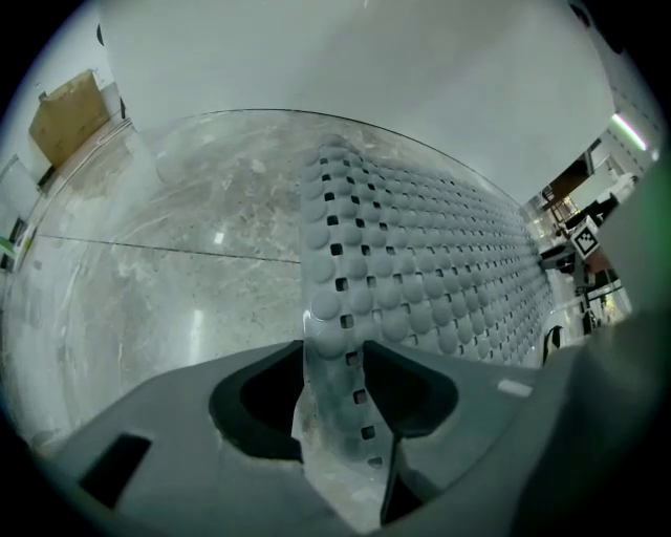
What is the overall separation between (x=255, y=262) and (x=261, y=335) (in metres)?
0.060

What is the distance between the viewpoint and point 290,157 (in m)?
0.187

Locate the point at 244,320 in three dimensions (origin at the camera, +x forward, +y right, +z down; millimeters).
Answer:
(108, -69, 43)

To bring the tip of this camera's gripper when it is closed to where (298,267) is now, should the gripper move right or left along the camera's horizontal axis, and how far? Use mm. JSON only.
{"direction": "left", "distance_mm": 39}

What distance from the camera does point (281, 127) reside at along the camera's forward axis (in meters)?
0.218

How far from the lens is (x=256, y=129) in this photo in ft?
0.677

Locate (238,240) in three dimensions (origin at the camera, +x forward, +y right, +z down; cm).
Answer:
(13.1, -8.8, -2.2)

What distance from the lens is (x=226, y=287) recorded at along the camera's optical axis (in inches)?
4.49

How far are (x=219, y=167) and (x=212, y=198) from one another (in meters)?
0.060

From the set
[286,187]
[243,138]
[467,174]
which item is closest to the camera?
[286,187]

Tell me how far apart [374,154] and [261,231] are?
0.224 meters

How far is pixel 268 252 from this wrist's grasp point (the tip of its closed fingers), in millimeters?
95

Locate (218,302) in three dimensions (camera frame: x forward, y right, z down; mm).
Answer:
(108, -93, 30)

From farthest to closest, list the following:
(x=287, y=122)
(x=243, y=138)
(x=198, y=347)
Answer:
(x=287, y=122) → (x=243, y=138) → (x=198, y=347)

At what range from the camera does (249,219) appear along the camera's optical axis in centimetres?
14.1

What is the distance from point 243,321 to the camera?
10.8 cm

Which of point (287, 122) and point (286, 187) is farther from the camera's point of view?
point (287, 122)

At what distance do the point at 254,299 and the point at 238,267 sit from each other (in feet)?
0.102

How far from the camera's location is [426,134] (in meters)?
0.289

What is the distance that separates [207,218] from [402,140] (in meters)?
0.395

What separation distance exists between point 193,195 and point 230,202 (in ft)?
0.178

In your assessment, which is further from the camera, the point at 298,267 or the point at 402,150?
the point at 402,150

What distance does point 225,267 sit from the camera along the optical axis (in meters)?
0.120

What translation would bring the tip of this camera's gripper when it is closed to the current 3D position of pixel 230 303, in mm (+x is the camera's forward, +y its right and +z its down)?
(0, -91, -23)

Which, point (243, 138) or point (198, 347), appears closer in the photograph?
point (198, 347)

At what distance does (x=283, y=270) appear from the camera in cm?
13.0
